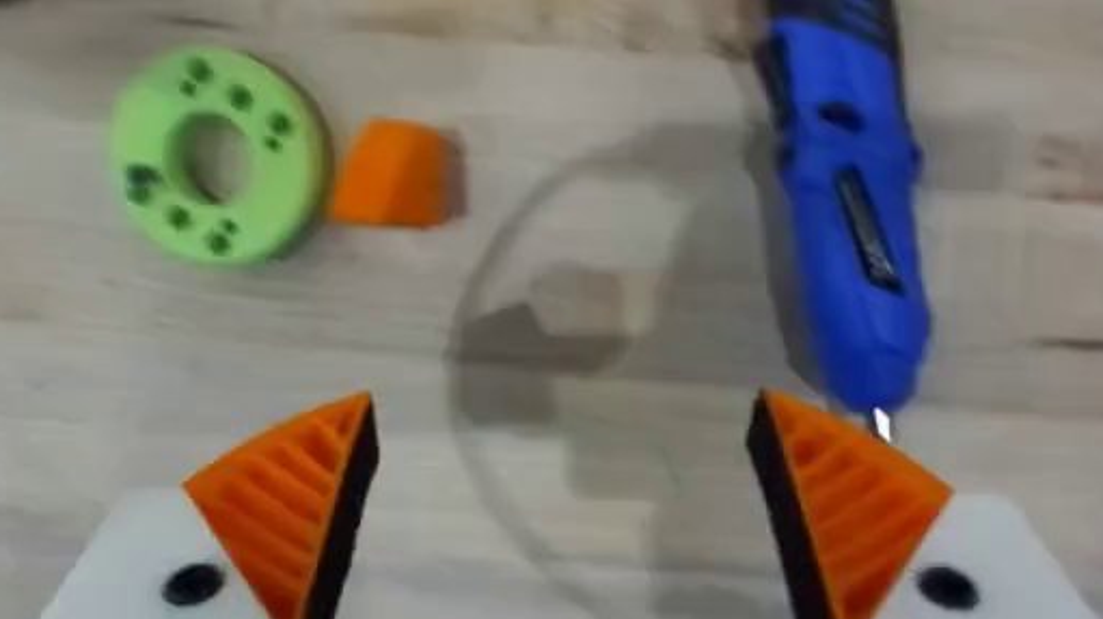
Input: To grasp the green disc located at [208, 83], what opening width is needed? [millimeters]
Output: 89 mm
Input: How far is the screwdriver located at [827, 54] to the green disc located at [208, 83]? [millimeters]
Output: 248 mm
